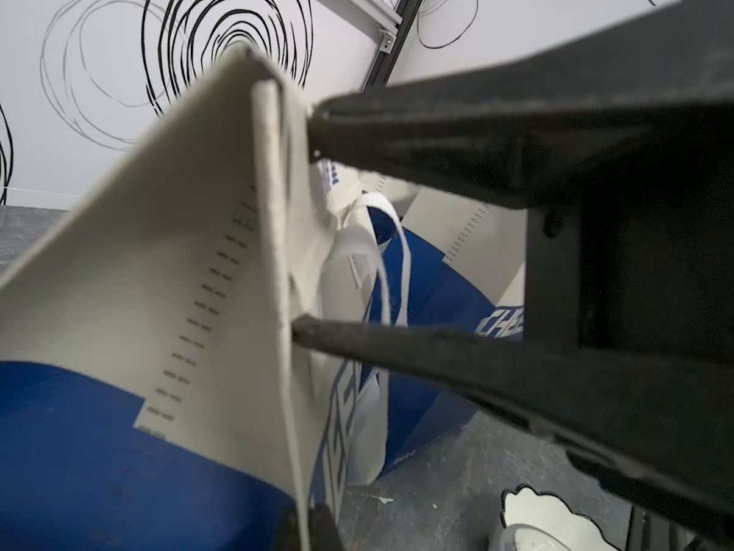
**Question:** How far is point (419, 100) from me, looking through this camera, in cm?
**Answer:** It's 7.2 centimetres away.

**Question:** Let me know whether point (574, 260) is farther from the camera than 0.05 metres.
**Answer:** yes

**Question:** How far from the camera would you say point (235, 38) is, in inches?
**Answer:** About 25.0 inches from the camera.

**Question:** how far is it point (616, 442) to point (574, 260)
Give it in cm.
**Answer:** About 5.8 centimetres.

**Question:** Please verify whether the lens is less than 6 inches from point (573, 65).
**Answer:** yes

